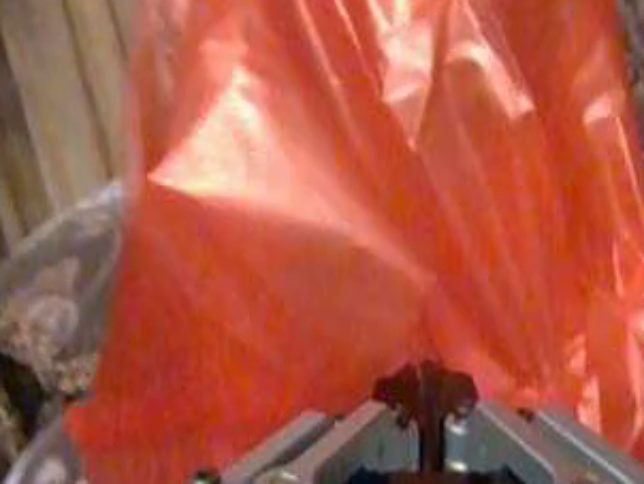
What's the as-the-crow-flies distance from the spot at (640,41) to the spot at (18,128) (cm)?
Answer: The distance is about 211.2 cm.
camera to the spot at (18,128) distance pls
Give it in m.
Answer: I'd estimate 2.502 m.
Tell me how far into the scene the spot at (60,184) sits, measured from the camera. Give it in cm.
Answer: Looks like 254.1 cm.
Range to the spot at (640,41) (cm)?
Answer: The camera is 114.7 cm from the spot at (640,41).
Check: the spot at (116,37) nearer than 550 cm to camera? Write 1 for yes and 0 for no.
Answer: 1
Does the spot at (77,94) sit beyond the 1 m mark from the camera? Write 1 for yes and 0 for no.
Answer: 1
